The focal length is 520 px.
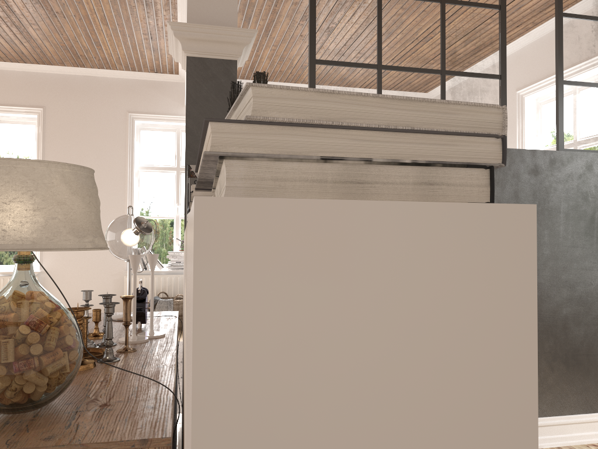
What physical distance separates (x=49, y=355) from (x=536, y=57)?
5337 millimetres

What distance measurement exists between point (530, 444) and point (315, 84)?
7.75 feet

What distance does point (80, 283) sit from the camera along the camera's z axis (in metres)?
6.19

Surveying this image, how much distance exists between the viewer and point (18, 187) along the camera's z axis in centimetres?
83

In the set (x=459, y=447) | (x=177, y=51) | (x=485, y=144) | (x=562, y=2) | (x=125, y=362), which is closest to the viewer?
(x=459, y=447)

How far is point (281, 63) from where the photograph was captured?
599 cm

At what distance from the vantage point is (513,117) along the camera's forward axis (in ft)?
17.7

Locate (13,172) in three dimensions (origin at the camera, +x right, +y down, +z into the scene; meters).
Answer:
(-0.46, -0.08, 0.83)

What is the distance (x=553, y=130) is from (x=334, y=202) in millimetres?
5476

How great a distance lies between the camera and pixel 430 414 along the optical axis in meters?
0.33

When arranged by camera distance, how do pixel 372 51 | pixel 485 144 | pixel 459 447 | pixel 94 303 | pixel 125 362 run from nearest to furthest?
pixel 459 447 < pixel 485 144 < pixel 125 362 < pixel 372 51 < pixel 94 303

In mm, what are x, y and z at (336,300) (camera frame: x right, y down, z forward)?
(23, 47, 318)

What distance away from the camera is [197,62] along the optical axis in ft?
7.66

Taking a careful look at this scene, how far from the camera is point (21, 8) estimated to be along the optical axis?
460cm

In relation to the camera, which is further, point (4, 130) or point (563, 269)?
point (4, 130)

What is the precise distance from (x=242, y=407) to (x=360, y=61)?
252cm

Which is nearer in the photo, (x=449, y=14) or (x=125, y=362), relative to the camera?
(x=125, y=362)

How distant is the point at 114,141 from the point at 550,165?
5110 mm

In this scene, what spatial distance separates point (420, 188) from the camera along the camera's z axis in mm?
354

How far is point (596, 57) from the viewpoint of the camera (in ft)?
9.60

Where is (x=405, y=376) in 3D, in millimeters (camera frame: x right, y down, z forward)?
(67, 96, 327)

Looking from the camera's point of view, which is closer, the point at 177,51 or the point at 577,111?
the point at 177,51

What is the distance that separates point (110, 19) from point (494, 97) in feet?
12.1
